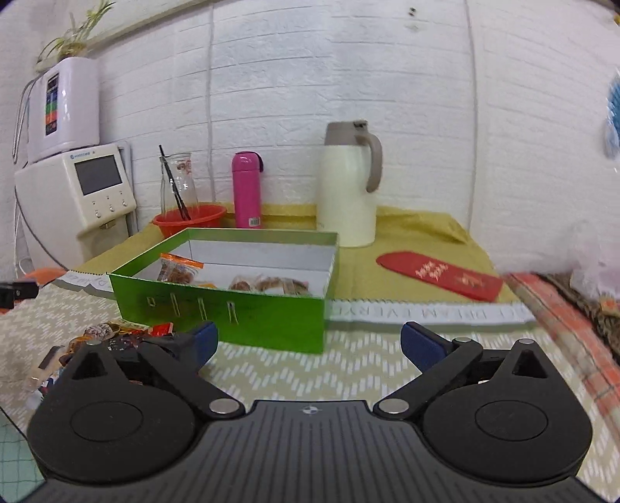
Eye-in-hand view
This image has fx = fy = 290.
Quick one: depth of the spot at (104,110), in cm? 68.5 cm.
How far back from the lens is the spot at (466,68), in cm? 51.8 cm.
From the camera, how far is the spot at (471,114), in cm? 55.9 cm.
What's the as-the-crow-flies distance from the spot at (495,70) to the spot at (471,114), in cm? 15.1 cm.
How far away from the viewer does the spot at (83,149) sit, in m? 0.570 m.
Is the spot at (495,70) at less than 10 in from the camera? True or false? False.
